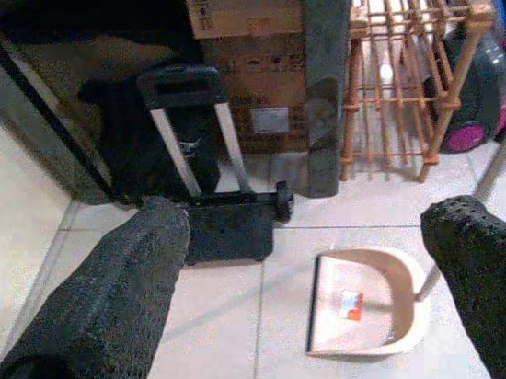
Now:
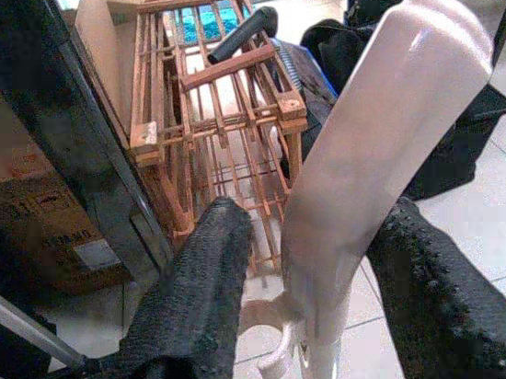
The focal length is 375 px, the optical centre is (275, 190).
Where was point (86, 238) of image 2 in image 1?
[264, 103]
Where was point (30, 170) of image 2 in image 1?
[262, 30]
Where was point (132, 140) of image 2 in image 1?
[350, 15]
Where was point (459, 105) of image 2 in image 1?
out of view
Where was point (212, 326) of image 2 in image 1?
on the gripper
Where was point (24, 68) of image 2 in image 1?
out of view
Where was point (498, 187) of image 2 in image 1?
out of view
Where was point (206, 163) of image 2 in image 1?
[356, 70]
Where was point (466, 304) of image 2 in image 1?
on the gripper
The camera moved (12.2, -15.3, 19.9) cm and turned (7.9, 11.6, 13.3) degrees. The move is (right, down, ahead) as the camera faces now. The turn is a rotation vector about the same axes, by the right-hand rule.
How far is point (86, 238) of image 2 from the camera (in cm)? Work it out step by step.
Match in image 1: (264, 103)
Lens distortion: small
With the camera's turn undone = (264, 103) rotated by (-7.9, -11.6, -13.3) degrees = (174, 168)
Parallax in x = 174 - 86 = 88 px
Pixels from centre = 174 - 275 = -101 px
Depth = (focal length * move right - pixels from centre * move ahead) / parallax = (375 * 12.2 - (-101) * 19.9) / 88 = (4575 - (-2009.9)) / 88 = 6584.9 / 88 = 74.8 cm
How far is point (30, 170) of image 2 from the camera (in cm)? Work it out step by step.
Match in image 1: (262, 30)
Lens distortion: small
With the camera's turn undone = (262, 30) rotated by (-7.9, -11.6, -13.3) degrees = (157, 99)
Parallax in x = 157 - 30 = 127 px
Pixels from centre = 157 - 275 = -118 px
Depth = (focal length * move right - pixels from centre * move ahead) / parallax = (375 * 12.2 - (-118) * 19.9) / 127 = (4575 - (-2348.2)) / 127 = 6923.2 / 127 = 54.5 cm
